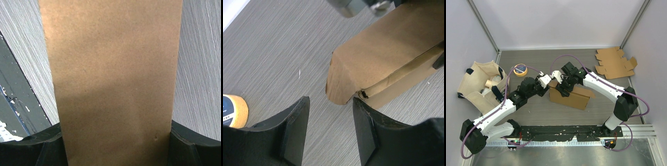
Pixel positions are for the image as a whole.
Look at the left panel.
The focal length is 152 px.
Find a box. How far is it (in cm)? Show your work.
Position in the image: (115, 77)
Edge pixels: (55, 92), (174, 92)
Span in the image = 174 - 55 = 119 px
True span ≈ 5.9 cm
Depth = focal length · true span / span in the image = 152 · 5.9 / 119 = 7.5 cm
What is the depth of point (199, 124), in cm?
28.5
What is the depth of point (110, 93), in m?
0.074
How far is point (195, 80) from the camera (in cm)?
25.8
